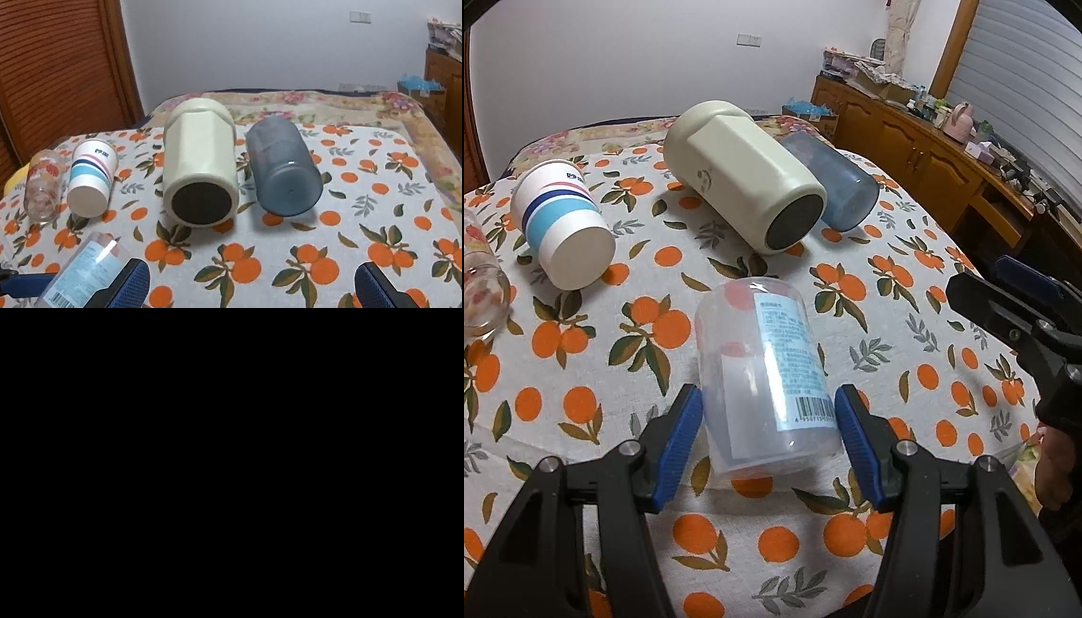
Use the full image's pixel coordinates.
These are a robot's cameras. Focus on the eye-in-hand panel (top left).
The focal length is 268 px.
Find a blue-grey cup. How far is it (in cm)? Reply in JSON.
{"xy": [281, 171], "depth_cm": 22.8}
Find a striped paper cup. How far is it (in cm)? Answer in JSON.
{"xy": [90, 178], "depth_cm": 26.1}
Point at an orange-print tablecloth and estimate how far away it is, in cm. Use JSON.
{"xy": [260, 290], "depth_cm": 19.8}
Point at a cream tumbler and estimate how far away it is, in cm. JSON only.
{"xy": [201, 171], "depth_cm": 21.6}
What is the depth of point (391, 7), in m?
1.517
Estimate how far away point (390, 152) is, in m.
0.340
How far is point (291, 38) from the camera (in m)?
1.839
